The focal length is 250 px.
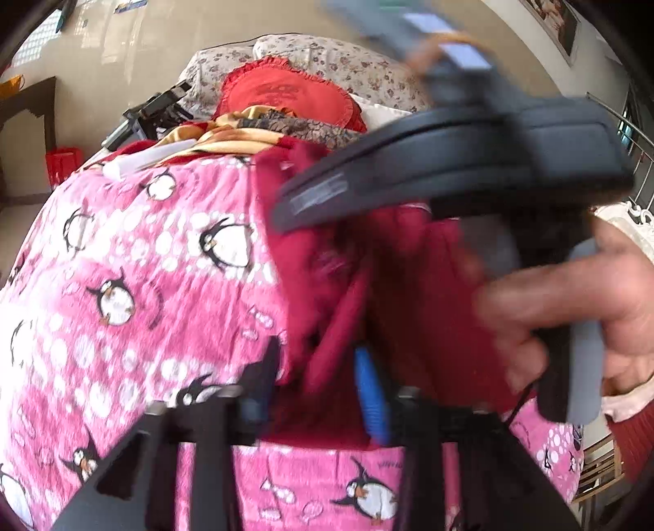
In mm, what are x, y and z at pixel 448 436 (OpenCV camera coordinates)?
(43, 51, 61)

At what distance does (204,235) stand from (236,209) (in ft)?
0.13

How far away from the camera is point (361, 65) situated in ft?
2.00

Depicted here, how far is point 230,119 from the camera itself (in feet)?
1.38

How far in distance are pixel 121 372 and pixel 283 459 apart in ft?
0.42

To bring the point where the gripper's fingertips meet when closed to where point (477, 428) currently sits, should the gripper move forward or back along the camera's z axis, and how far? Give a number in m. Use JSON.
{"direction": "back", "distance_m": 0.071}

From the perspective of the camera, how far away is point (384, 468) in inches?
5.72

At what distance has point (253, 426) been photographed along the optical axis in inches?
2.47

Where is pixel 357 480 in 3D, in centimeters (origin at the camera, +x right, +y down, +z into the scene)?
(3.0, 14.6, 13.8)

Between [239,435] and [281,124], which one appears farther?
[281,124]

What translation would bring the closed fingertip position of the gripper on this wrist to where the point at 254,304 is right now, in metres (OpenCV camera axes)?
(-0.051, -0.014, 0.074)

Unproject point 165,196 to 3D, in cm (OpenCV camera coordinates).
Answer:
(-15.2, -8.4, 21.0)

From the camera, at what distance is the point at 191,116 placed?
1.916ft

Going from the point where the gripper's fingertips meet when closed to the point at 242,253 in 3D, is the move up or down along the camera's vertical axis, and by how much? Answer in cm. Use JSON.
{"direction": "up", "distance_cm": 5.8}

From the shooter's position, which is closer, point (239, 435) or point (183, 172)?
point (239, 435)

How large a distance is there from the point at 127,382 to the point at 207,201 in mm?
178

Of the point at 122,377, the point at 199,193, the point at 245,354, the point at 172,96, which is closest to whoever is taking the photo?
the point at 122,377

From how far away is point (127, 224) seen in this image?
187mm

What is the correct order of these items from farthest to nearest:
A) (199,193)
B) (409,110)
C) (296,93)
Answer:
(409,110)
(296,93)
(199,193)

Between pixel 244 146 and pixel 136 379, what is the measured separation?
0.27m

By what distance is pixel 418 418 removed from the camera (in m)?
0.07

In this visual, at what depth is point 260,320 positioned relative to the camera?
20.0 centimetres

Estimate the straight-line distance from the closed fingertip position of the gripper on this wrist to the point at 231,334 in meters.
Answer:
0.08

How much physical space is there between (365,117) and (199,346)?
0.73 metres

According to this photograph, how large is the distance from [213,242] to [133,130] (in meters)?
0.38

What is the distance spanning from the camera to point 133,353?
0.14 metres

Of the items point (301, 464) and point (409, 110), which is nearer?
point (301, 464)
